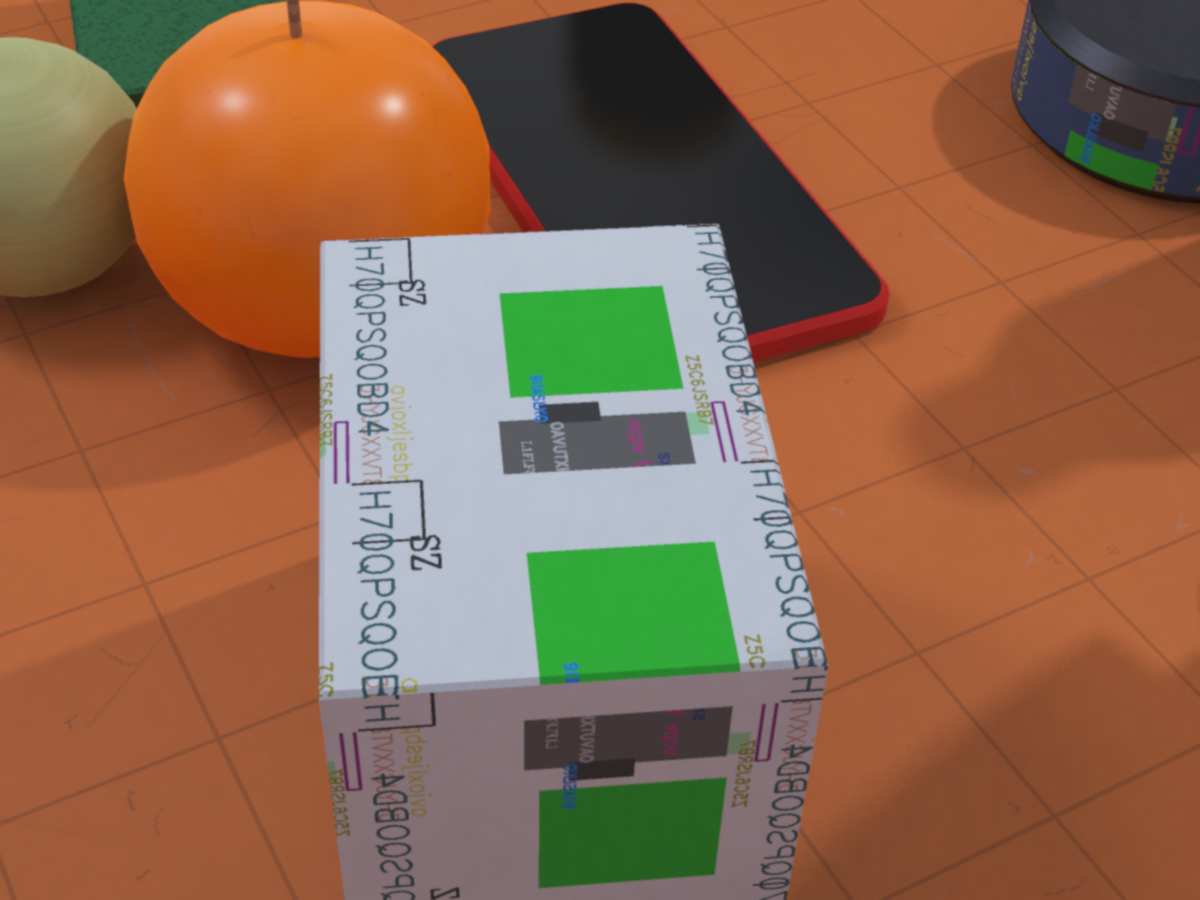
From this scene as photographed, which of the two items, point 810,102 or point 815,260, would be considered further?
point 810,102

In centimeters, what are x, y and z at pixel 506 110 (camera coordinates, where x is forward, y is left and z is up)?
(46.5, 2.4, 8.6)

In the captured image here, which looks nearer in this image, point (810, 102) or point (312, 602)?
point (312, 602)

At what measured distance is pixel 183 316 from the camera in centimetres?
41.7

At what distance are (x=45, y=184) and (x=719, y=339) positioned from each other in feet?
0.54

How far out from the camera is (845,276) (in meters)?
0.42

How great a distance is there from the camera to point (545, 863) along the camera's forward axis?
10.94 inches

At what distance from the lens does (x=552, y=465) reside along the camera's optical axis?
0.28 m

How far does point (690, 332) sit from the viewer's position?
29.9cm

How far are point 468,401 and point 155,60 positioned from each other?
0.20 meters

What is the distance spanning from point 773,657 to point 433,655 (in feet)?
0.15

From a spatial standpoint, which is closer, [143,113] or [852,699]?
[852,699]

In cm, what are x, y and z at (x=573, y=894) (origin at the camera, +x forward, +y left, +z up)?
(28.5, 0.4, -6.9)

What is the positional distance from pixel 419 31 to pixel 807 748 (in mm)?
299

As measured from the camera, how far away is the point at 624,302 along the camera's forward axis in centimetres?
30.4

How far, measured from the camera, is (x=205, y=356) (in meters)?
0.41

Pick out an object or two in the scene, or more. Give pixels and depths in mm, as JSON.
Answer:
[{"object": "phone", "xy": [659, 158], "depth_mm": 451}]

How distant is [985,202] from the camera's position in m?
0.46
